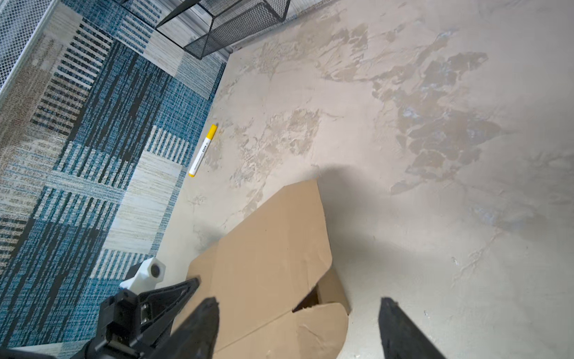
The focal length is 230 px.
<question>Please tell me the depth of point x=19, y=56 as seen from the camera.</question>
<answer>Somewhere near 16.8 inches.</answer>
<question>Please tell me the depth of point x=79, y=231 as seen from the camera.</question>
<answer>Somewhere near 22.8 inches.</answer>
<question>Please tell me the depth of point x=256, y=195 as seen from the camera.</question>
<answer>Somewhere near 17.0 inches.</answer>
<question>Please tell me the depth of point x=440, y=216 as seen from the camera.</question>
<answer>Somewhere near 9.0 inches.</answer>
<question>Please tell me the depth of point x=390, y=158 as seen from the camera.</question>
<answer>Somewhere near 11.1 inches.</answer>
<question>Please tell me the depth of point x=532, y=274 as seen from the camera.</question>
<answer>Somewhere near 6.9 inches.</answer>
